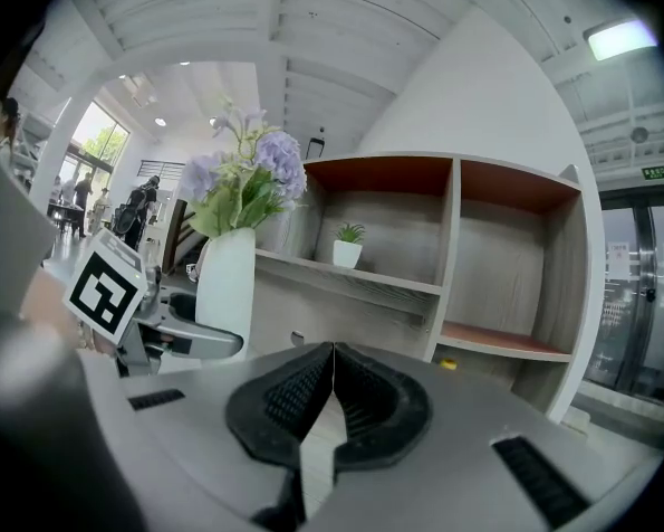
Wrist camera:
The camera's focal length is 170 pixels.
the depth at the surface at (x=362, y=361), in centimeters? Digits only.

8.3

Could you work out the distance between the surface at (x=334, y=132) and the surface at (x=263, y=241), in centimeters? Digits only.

216.8

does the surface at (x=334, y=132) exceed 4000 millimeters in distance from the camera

no

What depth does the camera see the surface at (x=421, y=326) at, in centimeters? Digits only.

31.9

